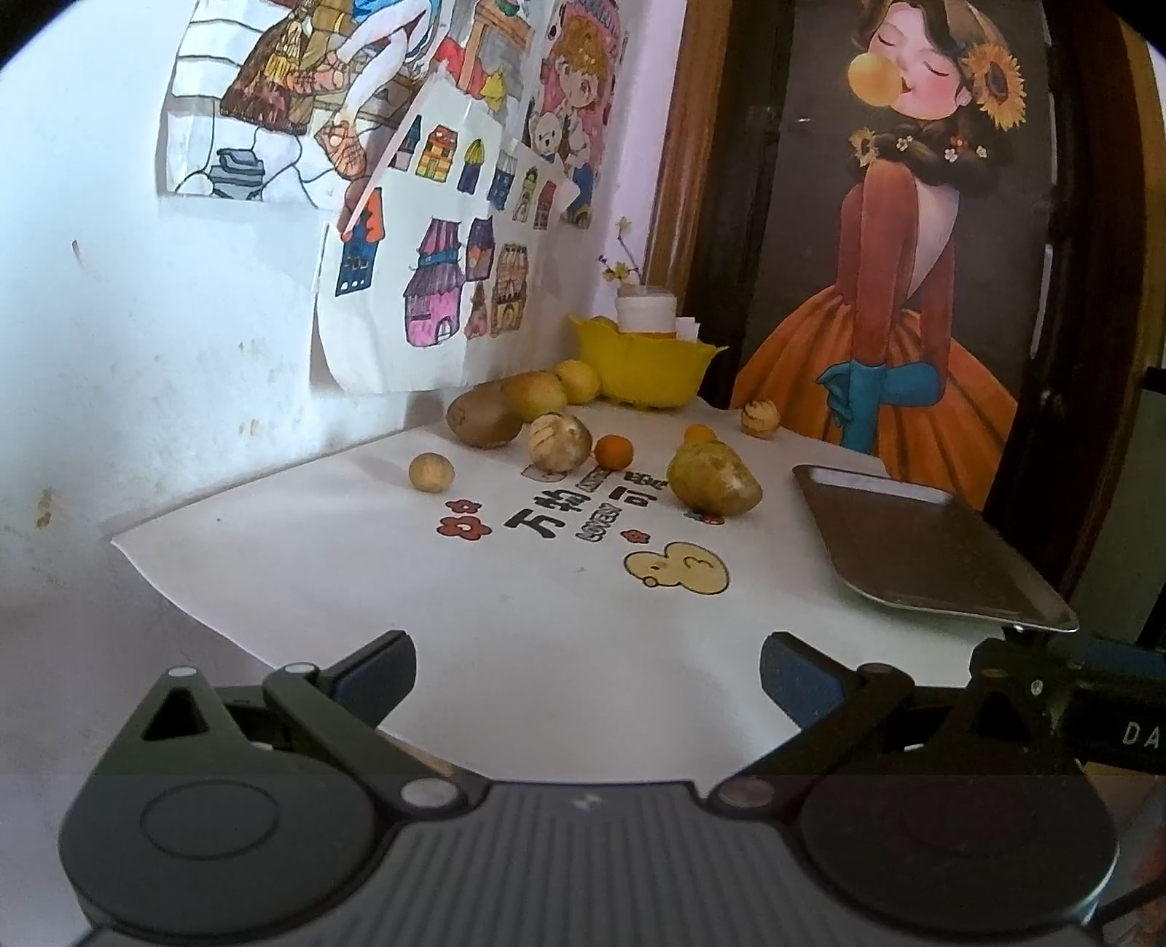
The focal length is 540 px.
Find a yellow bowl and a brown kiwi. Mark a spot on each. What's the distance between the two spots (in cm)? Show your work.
Yellow bowl: pixel (641, 373), depth ≈ 66.2 cm
Brown kiwi: pixel (479, 416), depth ≈ 42.5 cm
Gap in the image plane ≈ 18.0 cm
Depth gap = 66.2 − 42.5 = 23.7 cm
Distance = √(gap in the image plane² + depth gap²) = √(18.0² + 23.7²) = 29.8 cm
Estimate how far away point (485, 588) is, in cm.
25.0
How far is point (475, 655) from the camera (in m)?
0.20
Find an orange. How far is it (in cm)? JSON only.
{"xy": [613, 452], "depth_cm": 44.3}
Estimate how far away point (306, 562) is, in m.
0.23
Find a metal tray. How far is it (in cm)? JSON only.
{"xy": [912, 547], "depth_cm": 39.2}
